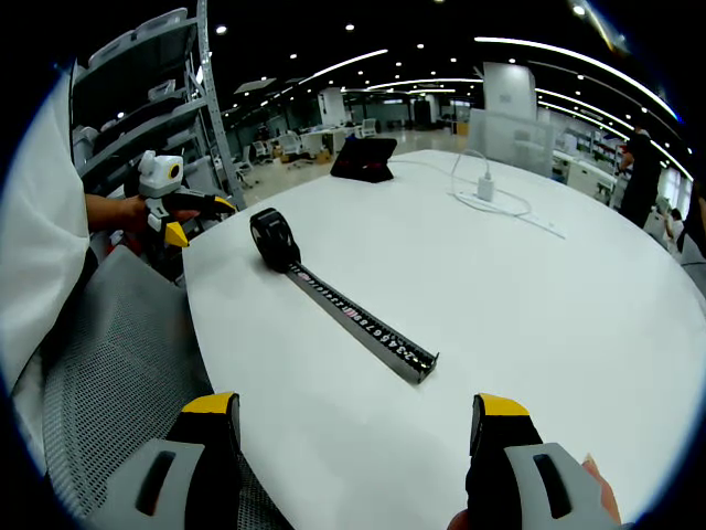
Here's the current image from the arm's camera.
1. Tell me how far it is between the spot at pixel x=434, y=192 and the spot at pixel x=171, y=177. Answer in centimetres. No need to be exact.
My estimate is 53 centimetres.
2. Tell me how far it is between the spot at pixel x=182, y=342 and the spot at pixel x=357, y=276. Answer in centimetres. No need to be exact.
My estimate is 27 centimetres.
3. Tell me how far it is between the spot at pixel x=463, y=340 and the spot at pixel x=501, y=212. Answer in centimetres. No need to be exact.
My estimate is 33 centimetres.
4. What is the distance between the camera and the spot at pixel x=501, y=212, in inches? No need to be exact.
About 16 inches.
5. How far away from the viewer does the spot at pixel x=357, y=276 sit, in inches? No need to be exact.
I'd say 12 inches.
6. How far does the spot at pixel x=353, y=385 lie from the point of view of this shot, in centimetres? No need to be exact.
Looks like 19 centimetres.
